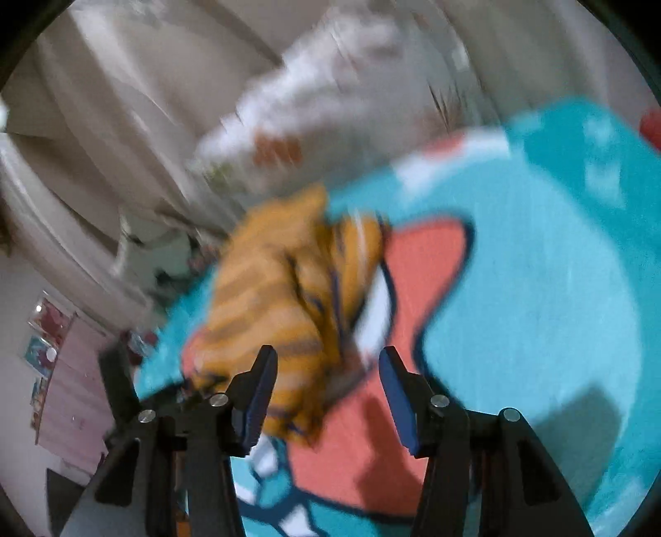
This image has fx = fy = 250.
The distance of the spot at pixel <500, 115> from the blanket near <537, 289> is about 280 mm.
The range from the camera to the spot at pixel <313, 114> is 268 mm.
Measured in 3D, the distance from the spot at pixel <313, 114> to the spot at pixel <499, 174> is 227 mm.
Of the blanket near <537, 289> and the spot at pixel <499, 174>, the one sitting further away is the spot at pixel <499, 174>.
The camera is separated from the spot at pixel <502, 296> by 128 mm.
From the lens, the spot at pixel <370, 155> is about 311 mm away.
